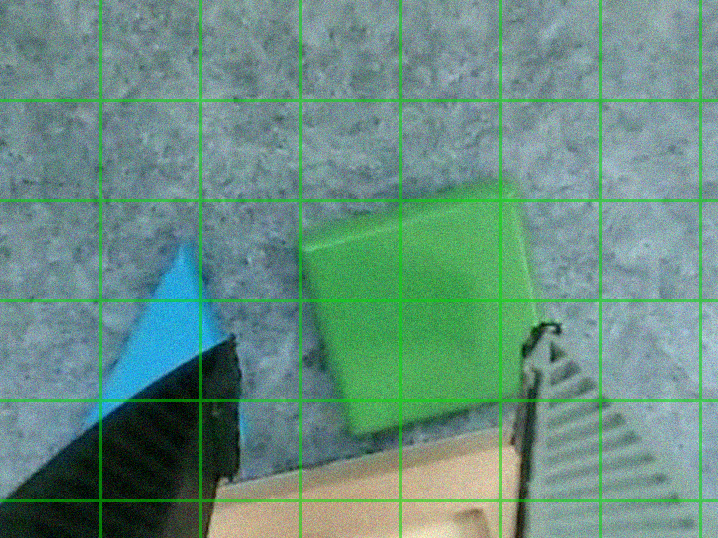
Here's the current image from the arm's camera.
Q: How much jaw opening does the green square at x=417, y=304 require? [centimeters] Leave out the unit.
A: 3.5
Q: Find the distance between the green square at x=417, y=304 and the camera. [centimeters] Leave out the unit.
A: 13.4
